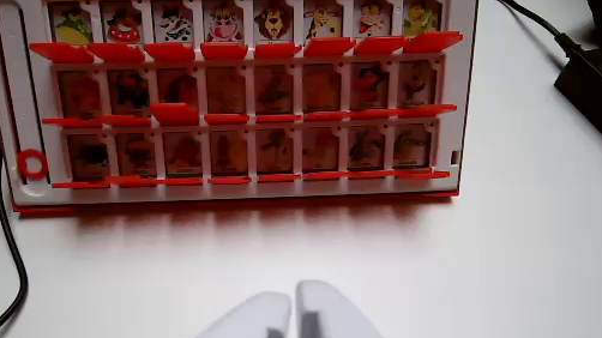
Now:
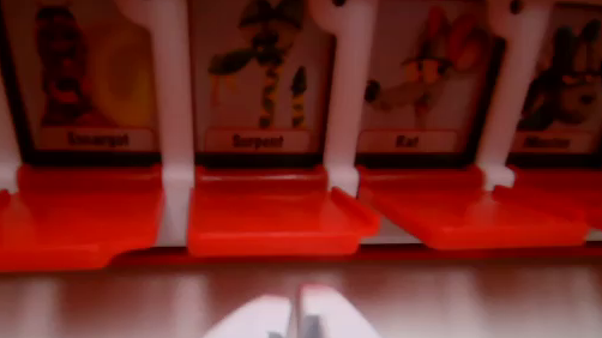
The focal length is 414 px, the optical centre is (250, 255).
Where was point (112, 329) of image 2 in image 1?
[232, 224]
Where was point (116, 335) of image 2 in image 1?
[233, 225]
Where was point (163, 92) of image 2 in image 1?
[249, 154]
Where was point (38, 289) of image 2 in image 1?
[209, 214]
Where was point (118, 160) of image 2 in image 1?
[234, 174]
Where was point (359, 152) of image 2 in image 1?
[304, 169]
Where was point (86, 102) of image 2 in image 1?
[228, 158]
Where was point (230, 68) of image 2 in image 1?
[266, 148]
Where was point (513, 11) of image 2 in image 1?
[339, 129]
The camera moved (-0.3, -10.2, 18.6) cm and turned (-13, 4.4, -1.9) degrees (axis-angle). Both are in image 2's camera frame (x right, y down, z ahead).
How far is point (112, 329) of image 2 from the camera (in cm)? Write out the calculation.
In image 1: (232, 224)
Lens distortion: small
With the camera's turn undone = (232, 224) rotated by (13, -4.4, 1.9) degrees = (201, 124)
Shift in y = 124 − 329 = -205 px
Pixels from centre = 124 − 255 = -131 px
Depth = (focal length × move down − pixels from centre × move ahead) / shift = (414 × (-10.2) − (-131) × 18.6) / (-205) = (-4222.8 − (-2436.6)) / (-205) = -1786.2 / (-205) = 8.7 cm
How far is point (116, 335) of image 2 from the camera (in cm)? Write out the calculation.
In image 1: (233, 225)
Lens distortion: small
With the camera's turn undone = (233, 225) rotated by (13, -4.4, 1.9) degrees = (202, 126)
Shift in y = 126 − 335 = -209 px
Pixels from centre = 126 − 255 = -129 px
Depth = (focal length × move down − pixels from centre × move ahead) / shift = (414 × (-10.2) − (-129) × 18.6) / (-209) = (-4222.8 − (-2399.4)) / (-209) = -1823.4 / (-209) = 8.7 cm
